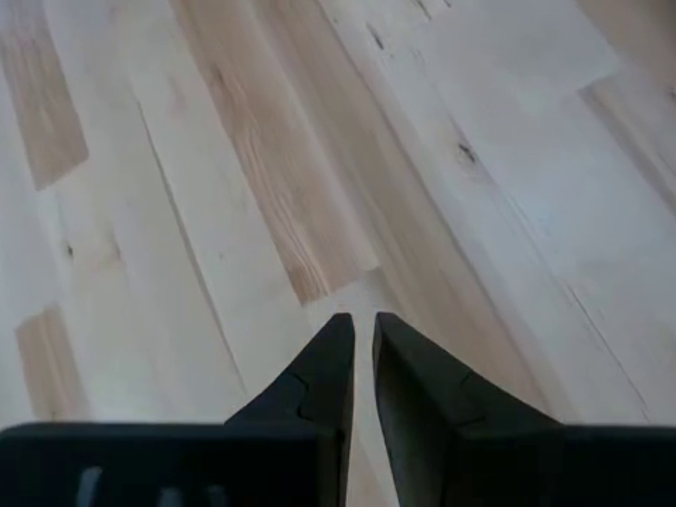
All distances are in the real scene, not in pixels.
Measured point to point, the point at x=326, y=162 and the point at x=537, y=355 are 13 cm apart.
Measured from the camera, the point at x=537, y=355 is 19 cm away.
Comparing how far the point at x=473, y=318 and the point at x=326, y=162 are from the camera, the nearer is the point at x=473, y=318.
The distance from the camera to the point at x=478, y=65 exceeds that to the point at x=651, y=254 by 3 cm.
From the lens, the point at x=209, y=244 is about 24 cm away.
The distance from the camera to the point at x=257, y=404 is 6 cm.
